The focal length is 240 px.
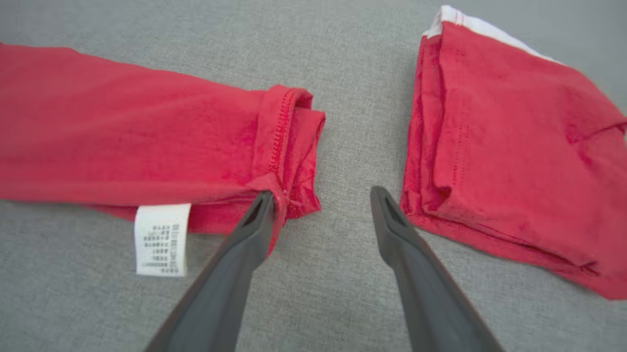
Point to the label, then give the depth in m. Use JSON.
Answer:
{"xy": [162, 240], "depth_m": 0.104}

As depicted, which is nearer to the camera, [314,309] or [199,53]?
[314,309]

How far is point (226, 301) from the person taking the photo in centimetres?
6.3

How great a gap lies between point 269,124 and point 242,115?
0.03 m

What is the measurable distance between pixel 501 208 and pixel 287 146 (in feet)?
0.41

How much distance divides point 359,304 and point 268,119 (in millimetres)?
116

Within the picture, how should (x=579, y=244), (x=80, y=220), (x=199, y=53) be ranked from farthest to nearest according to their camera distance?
(x=199, y=53)
(x=80, y=220)
(x=579, y=244)

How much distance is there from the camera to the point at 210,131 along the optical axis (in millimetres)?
146

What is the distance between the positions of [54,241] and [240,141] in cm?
13.1

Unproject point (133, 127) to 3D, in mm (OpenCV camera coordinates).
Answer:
(-109, -29, 144)

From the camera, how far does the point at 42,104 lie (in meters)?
0.16

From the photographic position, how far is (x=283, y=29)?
223 millimetres

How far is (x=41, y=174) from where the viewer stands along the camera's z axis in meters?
0.14

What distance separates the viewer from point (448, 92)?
0.15 m

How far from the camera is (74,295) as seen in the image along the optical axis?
13.2cm

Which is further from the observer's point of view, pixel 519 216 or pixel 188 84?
pixel 188 84

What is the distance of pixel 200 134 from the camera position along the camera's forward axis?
146 mm

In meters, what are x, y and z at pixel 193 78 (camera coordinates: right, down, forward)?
(-0.083, -0.067, 0.167)
